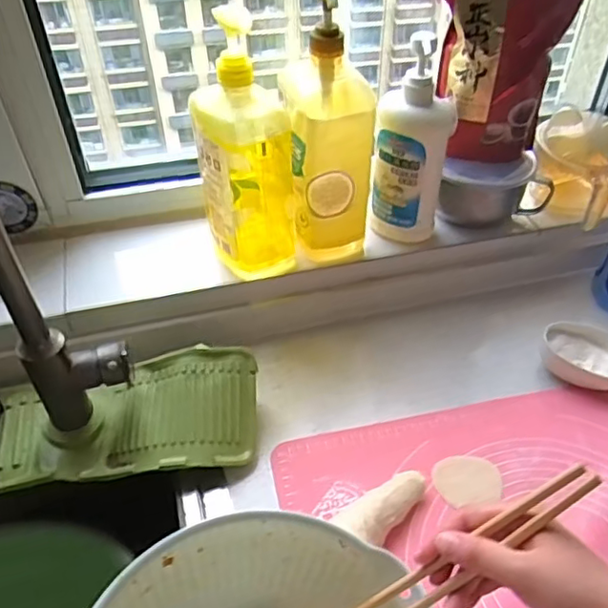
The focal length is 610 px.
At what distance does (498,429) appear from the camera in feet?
2.25

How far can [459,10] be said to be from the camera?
0.66m

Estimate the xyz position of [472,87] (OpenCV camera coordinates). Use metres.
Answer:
(0.196, -0.251, 0.694)

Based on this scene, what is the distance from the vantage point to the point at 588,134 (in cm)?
77.5

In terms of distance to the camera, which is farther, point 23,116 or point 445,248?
point 445,248

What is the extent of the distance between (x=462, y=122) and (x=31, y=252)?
56.5 cm

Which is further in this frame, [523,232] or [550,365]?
[523,232]

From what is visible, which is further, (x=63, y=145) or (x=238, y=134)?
(x=63, y=145)

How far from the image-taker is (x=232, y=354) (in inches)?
25.78

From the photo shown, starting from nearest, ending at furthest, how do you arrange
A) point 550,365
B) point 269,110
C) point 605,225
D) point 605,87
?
point 269,110 → point 550,365 → point 605,225 → point 605,87

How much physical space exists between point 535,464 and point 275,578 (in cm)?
30.9

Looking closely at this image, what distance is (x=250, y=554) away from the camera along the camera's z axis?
0.50 metres

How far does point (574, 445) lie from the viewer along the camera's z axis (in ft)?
2.15

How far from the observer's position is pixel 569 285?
830 millimetres

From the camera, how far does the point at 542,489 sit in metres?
0.39

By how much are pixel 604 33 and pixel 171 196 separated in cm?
71.5

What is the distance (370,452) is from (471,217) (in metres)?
0.35

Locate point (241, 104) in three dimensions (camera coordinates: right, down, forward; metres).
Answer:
(-0.062, -0.200, 0.620)

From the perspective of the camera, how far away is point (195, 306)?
0.73m

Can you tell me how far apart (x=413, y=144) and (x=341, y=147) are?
92 millimetres

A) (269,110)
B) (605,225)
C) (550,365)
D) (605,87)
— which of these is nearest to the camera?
(269,110)

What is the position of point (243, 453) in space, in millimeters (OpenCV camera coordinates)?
(-61, 154, 626)

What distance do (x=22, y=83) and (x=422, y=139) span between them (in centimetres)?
42.7
